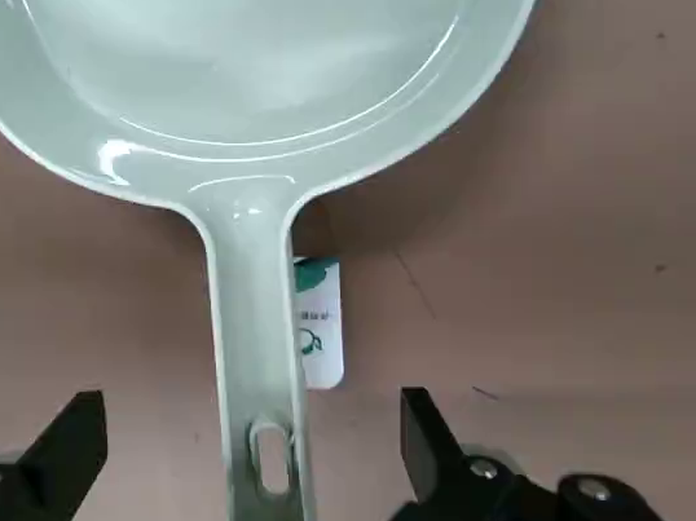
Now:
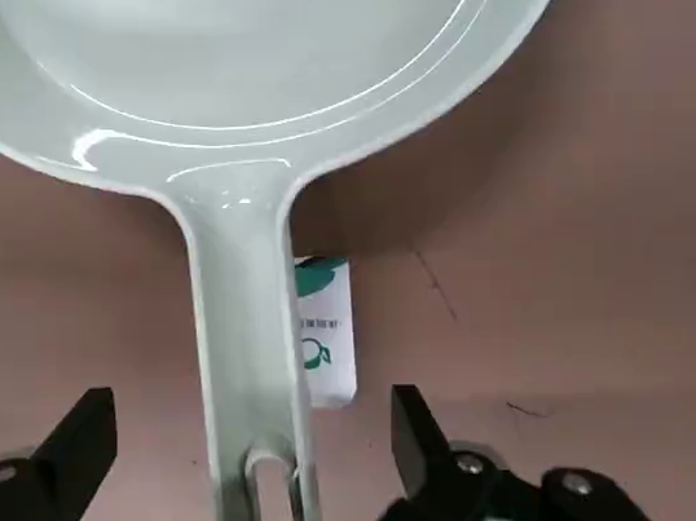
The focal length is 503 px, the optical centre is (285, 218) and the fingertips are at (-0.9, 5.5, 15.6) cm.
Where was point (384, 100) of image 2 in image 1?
[376, 122]
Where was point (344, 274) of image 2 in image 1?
[335, 273]
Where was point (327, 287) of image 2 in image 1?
[320, 284]
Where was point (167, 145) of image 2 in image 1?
[185, 159]
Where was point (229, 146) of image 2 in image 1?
[239, 161]
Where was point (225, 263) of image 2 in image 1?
[237, 268]
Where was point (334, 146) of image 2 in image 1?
[333, 167]
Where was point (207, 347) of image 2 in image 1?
[222, 345]
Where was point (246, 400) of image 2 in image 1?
[253, 391]
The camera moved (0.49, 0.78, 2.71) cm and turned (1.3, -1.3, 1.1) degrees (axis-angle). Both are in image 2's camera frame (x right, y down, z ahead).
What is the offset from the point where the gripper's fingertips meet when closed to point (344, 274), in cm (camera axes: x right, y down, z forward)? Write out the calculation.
Match in image 1: (335, 273)
Lens distortion: small
With the camera's turn undone = (335, 273) rotated by (-1.3, 1.3, -1.1) degrees = (348, 284)
Parallax in y = 284 - 274 = 10 px
Pixels from centre = 284 - 218 = 66 px
Depth = (focal length * move down - pixels from centre * move ahead) / parallax = (503 * 0.78 - 66 * 2.71) / 10 = (392.34 - 178.86) / 10 = 213.48 / 10 = 21.3 cm
Right of the camera = (x - centre x) * depth / focal length = (344 - 285) * 21.3 / 503 = 2.5 cm
Down from the camera = (y - centre y) * depth / focal length = (274 - 218) * 21.3 / 503 = 2.4 cm
From the fingertips = (right, down, depth) - fingertips = (2.5, 2.4, 21.3) - (-0.9, 5.5, 15.6) = (3.4, -3.1, 5.7) cm
Between the fingers? no
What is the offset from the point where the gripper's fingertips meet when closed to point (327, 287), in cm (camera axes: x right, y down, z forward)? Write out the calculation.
Match in image 1: (320, 284)
Lens distortion: small
With the camera's turn undone = (320, 284) rotated by (-1.3, 1.3, -1.1) degrees = (333, 295)
Parallax in y = 295 - 287 = 8 px, too small to triangulate
Estimated depth: about 21.0 cm
Right of the camera = (x - centre x) * depth / focal length = (327 - 285) * 21.0 / 503 = 1.8 cm
Down from the camera = (y - centre y) * depth / focal length = (287 - 218) * 21.0 / 503 = 2.9 cm
From the fingertips = (right, down, depth) - fingertips = (1.8, 2.9, 21.0) - (-0.9, 5.5, 15.6) = (2.7, -2.6, 5.4) cm
Between the fingers? no
